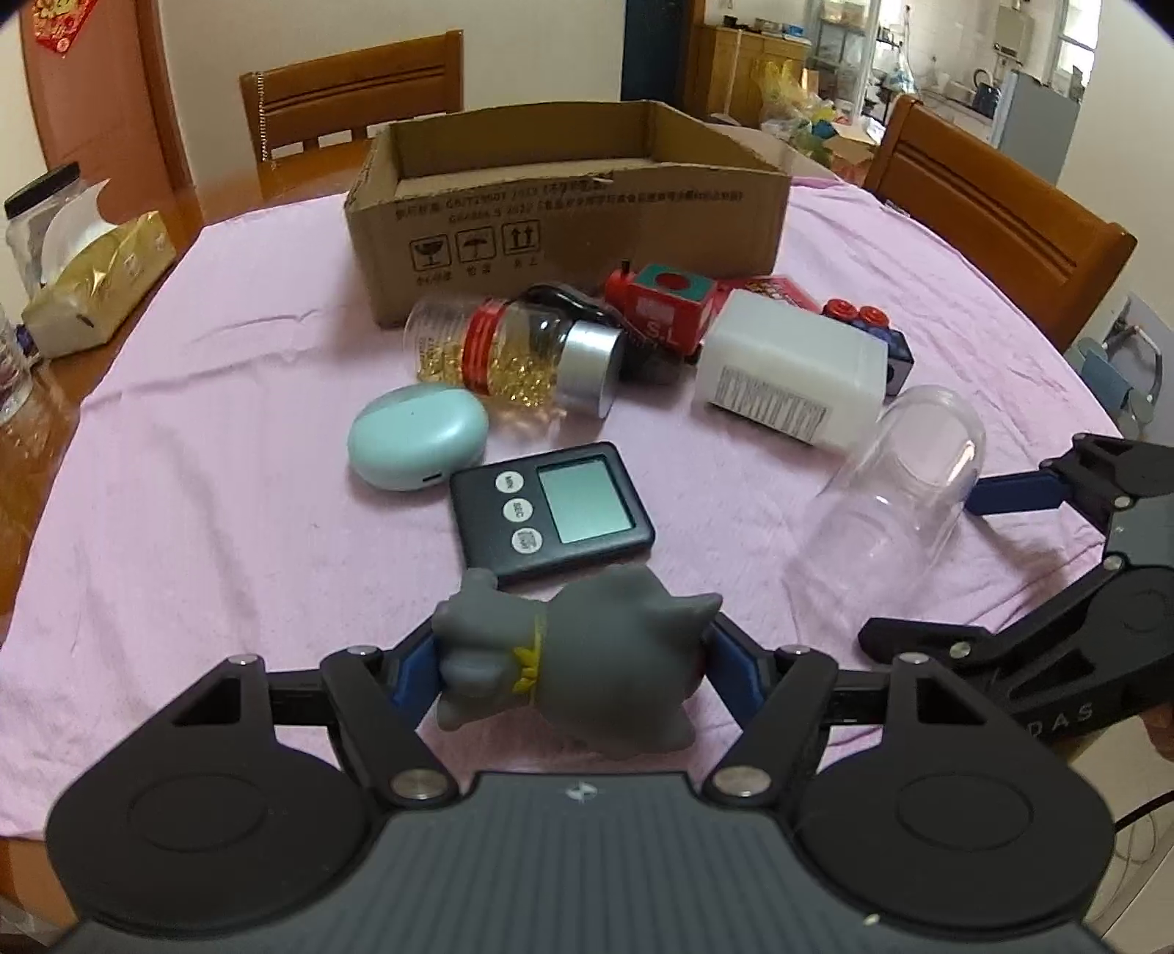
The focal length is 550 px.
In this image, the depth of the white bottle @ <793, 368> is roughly 21.9 cm.
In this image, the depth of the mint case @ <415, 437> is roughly 20.6 cm.
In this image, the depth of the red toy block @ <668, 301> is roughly 23.2 cm.
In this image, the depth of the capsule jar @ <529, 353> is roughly 21.8 cm.
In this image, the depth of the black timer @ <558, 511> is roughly 20.2 cm.
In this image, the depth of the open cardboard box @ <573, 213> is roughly 26.1 cm.
